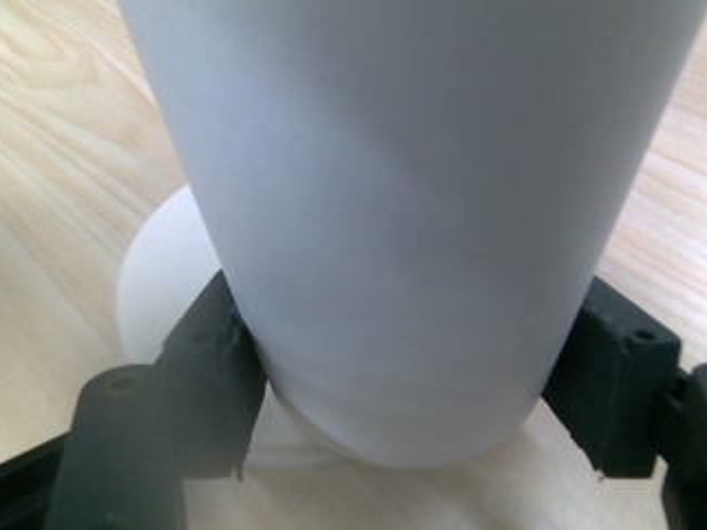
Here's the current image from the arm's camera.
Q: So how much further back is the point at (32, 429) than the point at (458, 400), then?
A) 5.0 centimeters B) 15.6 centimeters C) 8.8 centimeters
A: A
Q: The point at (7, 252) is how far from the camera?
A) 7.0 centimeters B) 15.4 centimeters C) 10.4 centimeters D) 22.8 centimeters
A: B
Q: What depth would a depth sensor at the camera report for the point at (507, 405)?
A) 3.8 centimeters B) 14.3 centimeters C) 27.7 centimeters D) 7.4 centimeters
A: D
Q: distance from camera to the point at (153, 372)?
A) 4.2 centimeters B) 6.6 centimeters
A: B
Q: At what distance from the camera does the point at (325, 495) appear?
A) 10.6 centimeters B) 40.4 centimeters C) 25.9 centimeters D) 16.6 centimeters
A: A
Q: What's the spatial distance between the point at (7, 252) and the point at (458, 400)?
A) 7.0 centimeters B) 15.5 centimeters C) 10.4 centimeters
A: B
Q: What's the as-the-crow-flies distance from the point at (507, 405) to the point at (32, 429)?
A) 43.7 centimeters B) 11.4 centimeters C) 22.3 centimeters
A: B
